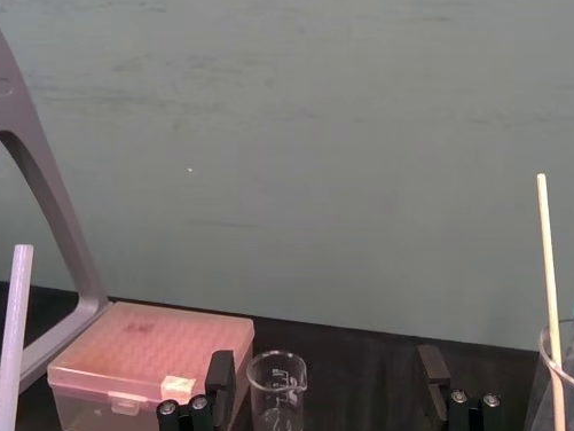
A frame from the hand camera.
Q: Depth estimate for the wooden stick at 552,322, please. Roughly is fine. Use a full sentence.
A: The wooden stick at 552,322 lies at roughly 0.26 metres from the camera.
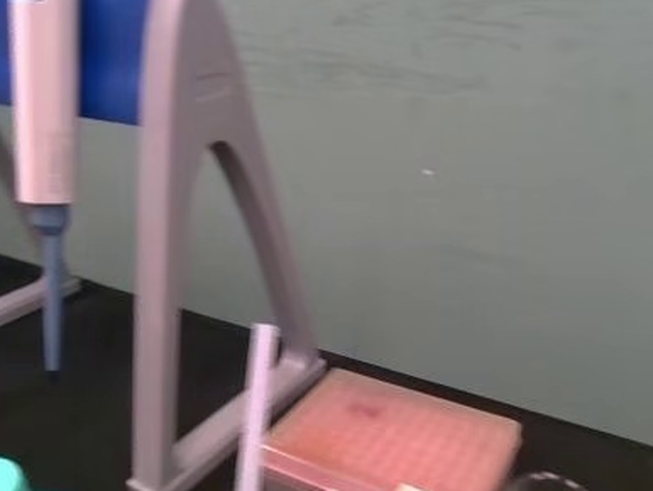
Q: Depth estimate for the point at 97,464, please. Roughly is fine. Use a full sentence.
A: The point at 97,464 lies at roughly 0.41 metres from the camera.
